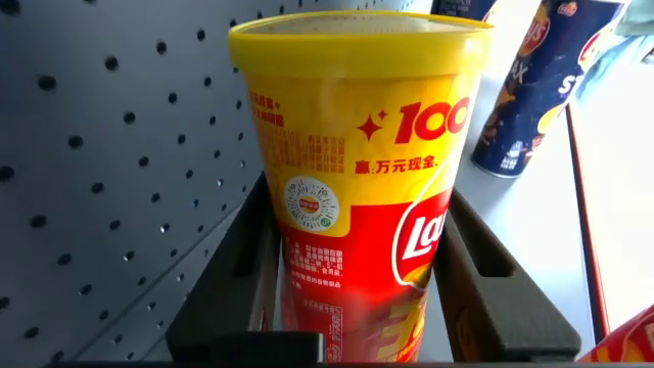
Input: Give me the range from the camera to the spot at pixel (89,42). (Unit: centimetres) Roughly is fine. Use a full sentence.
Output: The depth of the spot at pixel (89,42) is 16 cm.
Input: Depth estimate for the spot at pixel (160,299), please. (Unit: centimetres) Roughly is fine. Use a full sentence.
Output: Relative to the camera, the spot at pixel (160,299) sits at a depth of 24 cm.
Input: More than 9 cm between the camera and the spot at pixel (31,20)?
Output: yes
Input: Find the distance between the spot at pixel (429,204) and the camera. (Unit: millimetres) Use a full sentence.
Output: Along the camera's viewing axis, the spot at pixel (429,204) is 83 mm out.
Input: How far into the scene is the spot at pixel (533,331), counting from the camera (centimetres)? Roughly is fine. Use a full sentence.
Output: The z-distance from the camera to the spot at pixel (533,331) is 7 cm.
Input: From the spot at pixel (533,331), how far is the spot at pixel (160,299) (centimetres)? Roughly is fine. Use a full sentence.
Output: The distance from the spot at pixel (533,331) to the spot at pixel (160,299) is 24 cm.
